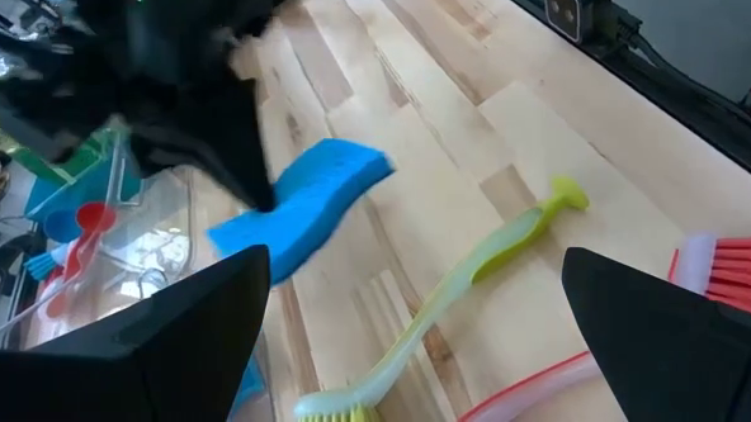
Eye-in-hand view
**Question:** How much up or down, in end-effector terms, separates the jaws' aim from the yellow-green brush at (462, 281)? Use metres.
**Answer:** 0.101 down

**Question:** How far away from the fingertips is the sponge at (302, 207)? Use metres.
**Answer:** 0.138

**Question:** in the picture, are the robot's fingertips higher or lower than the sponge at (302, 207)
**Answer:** lower

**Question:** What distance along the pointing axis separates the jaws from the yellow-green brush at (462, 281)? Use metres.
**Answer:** 0.159

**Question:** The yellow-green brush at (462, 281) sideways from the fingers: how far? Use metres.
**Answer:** 0.043 to the right

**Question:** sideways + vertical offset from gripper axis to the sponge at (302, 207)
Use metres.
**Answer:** 0.059 to the left, 0.029 down

